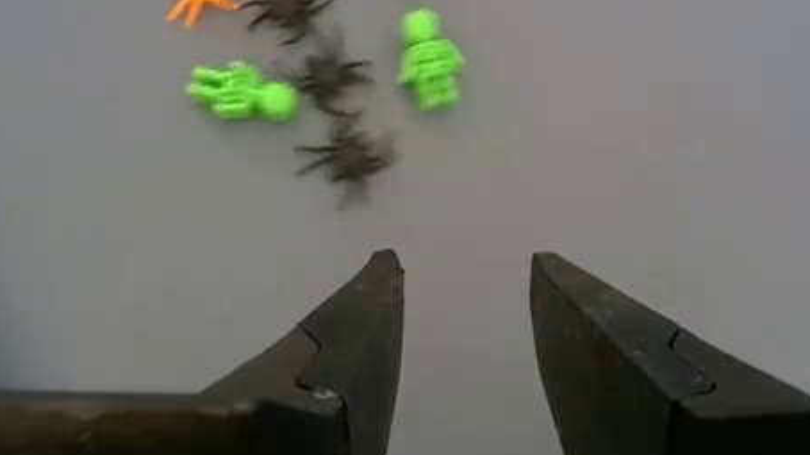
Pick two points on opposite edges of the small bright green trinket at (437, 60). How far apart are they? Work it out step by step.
True span ≈ 2.1 cm
Edge pixels: (402, 57), (462, 63)
Apparent span = √((462 − 402)² + (63 − 57)²) = 60 px
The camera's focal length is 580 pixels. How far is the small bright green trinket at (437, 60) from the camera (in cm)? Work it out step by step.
Distance from the camera = focal length × true span ÷ apparent span = 580 × 2.1 ÷ 60 = 20.3 cm
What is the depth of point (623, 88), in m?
0.208
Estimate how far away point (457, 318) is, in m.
0.184
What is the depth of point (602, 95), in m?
0.206
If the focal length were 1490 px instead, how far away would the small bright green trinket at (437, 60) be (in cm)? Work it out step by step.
Distance from the camera = focal length × true span ÷ apparent span = 1490 × 2.1 ÷ 60 = 52.1 cm
